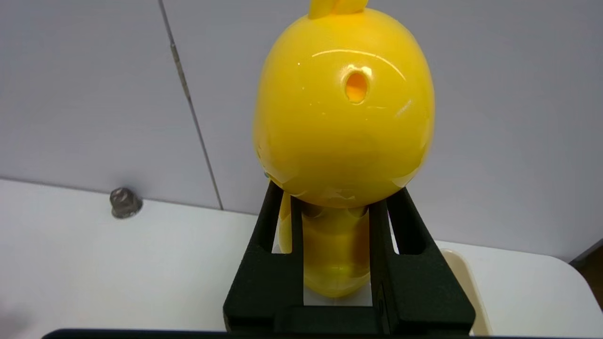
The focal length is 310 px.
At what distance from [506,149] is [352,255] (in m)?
0.216

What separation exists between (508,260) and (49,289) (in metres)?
0.491

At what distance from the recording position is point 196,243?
0.350m

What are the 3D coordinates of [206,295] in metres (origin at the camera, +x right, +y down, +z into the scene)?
(-0.099, 0.125, 0.308)

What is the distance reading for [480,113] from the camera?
235mm

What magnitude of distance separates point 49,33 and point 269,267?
29.2 centimetres

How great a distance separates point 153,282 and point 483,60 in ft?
1.165

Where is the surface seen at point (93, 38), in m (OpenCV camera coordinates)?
(-0.168, -0.106, 0.241)

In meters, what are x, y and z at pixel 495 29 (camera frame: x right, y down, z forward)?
(0.120, -0.089, 0.190)

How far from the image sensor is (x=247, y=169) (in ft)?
1.078

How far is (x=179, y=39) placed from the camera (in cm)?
23.0

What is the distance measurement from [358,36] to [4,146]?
1.578 ft

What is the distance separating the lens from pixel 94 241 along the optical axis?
0.351 m

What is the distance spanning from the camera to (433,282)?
0.240ft

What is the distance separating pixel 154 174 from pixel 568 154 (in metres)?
0.409

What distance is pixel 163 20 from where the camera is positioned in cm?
22.1

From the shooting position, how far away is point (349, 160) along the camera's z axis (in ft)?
0.247

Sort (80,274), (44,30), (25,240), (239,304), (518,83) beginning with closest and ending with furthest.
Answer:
(239,304), (518,83), (44,30), (80,274), (25,240)

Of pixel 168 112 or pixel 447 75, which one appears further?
pixel 168 112

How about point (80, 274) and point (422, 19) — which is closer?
point (422, 19)

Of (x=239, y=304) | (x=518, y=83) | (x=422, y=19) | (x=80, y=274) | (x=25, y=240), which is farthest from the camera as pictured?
(x=25, y=240)

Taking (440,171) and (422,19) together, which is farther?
(440,171)

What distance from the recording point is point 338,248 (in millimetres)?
108
